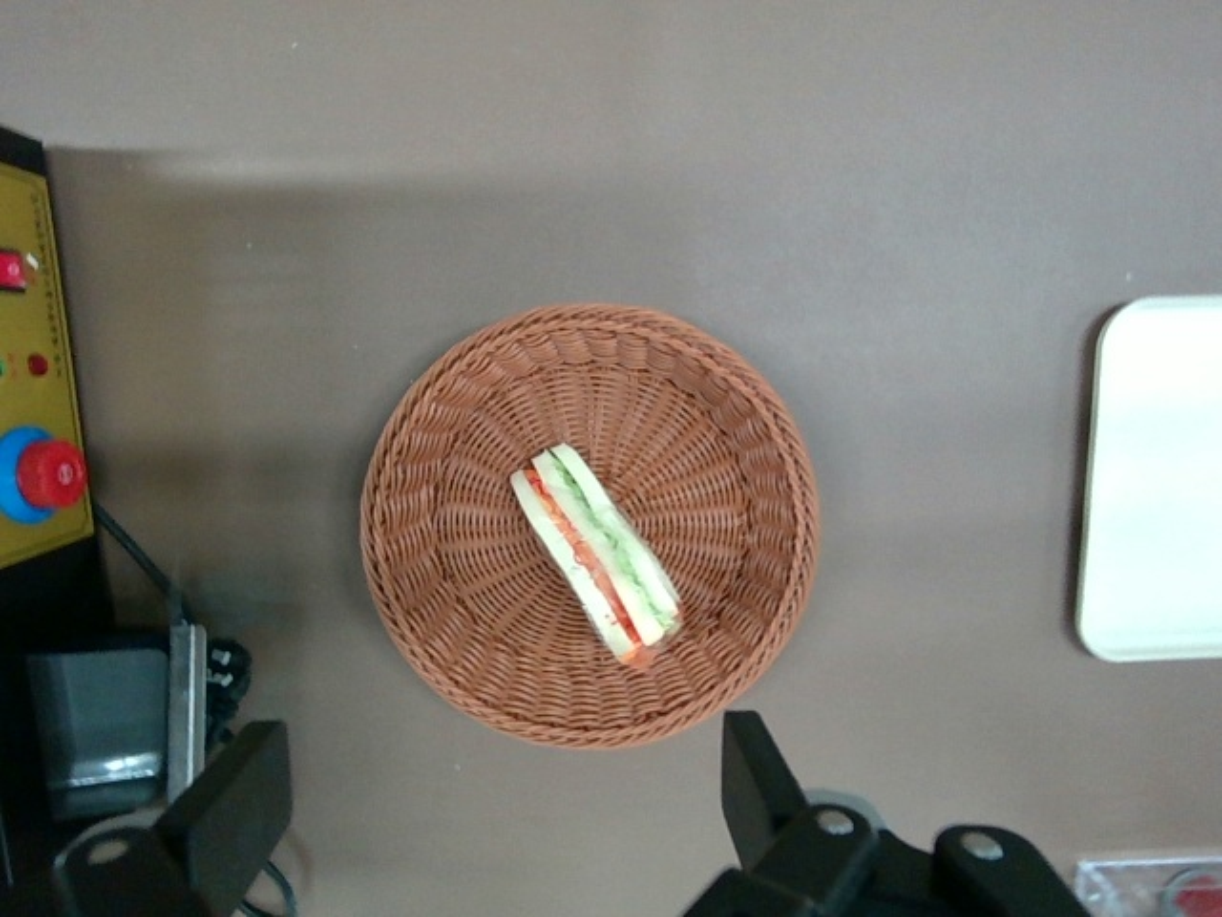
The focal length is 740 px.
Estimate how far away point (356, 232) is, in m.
0.496
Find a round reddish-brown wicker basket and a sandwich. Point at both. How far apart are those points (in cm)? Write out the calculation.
Round reddish-brown wicker basket: at (449, 616), depth ≈ 51.6 cm
Sandwich: at (594, 554), depth ≈ 44.5 cm
Offset across the image ≈ 11.5 cm
Depth offset = 51.6 - 44.5 = 7.1 cm
Total distance = sqrt(offset across the image^2 + depth offset^2) = sqrt(11.5^2 + 7.1^2) = 13.5 cm
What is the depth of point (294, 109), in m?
0.484
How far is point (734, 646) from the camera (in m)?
0.507
